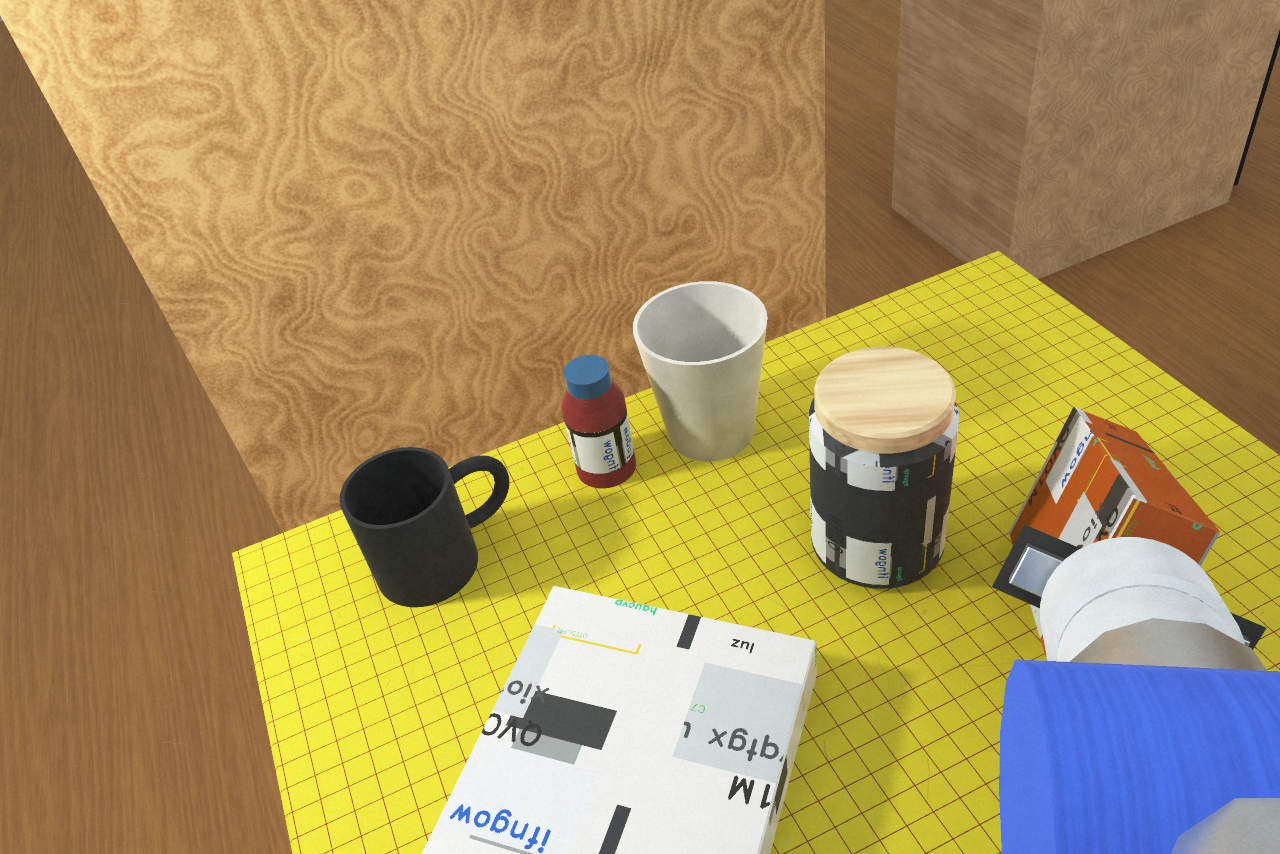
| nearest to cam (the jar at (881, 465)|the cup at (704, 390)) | the jar |
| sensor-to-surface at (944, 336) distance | 80 centimetres |
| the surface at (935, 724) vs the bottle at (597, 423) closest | the surface at (935, 724) |
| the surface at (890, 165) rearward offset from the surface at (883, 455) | 162 centimetres |
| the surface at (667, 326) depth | 73 centimetres |
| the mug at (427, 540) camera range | 64 centimetres |
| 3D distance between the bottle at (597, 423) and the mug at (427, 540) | 13 centimetres |
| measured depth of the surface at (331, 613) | 68 centimetres |
